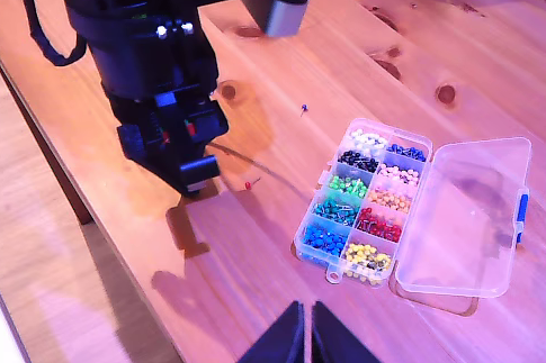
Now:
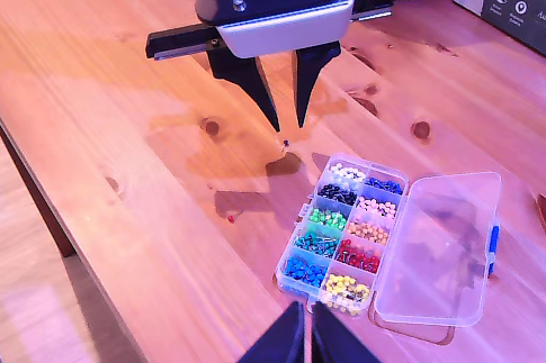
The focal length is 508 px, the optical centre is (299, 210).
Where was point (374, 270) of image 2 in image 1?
[395, 239]
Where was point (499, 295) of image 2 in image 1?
[525, 265]
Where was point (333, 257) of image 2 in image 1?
[353, 226]
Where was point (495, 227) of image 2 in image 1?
[524, 196]
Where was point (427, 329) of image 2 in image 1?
[450, 300]
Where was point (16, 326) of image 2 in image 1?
[35, 292]
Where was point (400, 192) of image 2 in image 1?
[423, 159]
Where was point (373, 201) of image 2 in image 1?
[395, 168]
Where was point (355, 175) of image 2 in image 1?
[376, 141]
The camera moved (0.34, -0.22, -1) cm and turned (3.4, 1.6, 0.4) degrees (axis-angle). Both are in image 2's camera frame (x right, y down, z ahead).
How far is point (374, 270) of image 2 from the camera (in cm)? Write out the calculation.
In image 1: (395, 239)
Lens distortion: small
Without the rotation = (395, 239) rotated by (-3.4, -1.6, -0.4) degrees = (381, 269)
Shift in x = 381 - 374 = 7 px, too small to triangulate
Depth by eye ≈ 34.7 cm
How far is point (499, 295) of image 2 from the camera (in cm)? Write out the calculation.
In image 1: (525, 265)
Lens distortion: small
Without the rotation = (525, 265) rotated by (-3.4, -1.6, -0.4) degrees = (510, 293)
Shift in x = 510 - 499 = 11 px
Pixels from centre = 510 - 299 = 211 px
Depth = (focal length × move right - pixels from centre × move ahead) / shift = (508 × 0.34 - 211 × (-1)) / 11 = (172.72 - (-211)) / 11 = 383.72 / 11 = 34.9 cm
